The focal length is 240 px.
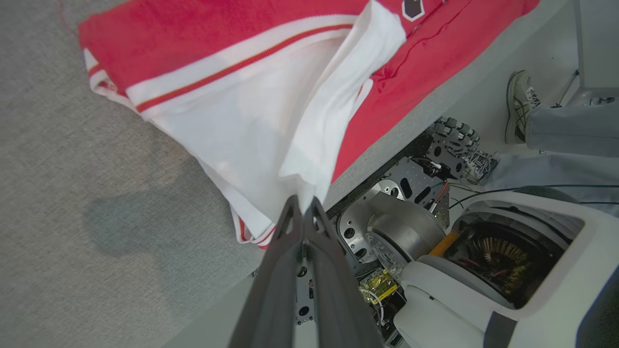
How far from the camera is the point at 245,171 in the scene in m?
0.16

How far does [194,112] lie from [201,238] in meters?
0.10

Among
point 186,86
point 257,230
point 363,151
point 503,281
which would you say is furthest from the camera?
point 503,281

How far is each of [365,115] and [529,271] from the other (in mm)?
295

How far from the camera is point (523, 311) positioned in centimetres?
21.6

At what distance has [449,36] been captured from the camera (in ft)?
0.76

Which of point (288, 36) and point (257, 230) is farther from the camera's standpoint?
point (257, 230)

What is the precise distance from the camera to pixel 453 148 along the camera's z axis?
0.60 metres

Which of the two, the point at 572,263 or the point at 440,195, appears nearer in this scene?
the point at 572,263

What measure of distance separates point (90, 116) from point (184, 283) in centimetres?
14.0

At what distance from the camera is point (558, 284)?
0.21 metres

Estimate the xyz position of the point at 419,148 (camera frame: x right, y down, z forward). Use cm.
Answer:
(27.1, -9.0, 58.5)

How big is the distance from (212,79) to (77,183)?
10.5 cm

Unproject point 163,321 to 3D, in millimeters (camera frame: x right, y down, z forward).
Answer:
(-125, 117, 196)

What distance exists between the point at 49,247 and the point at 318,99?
0.19 m

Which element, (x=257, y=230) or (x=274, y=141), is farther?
(x=257, y=230)

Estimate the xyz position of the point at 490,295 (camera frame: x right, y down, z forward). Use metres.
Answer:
(0.204, 0.125, 0.259)

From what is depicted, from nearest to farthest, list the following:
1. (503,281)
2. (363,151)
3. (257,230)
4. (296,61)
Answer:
(296,61) < (257,230) < (363,151) < (503,281)

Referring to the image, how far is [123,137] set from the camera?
0.14 m

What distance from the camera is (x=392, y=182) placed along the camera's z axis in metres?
0.58

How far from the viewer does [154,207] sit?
0.17m

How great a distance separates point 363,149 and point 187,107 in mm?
148

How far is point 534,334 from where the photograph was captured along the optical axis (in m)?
0.20
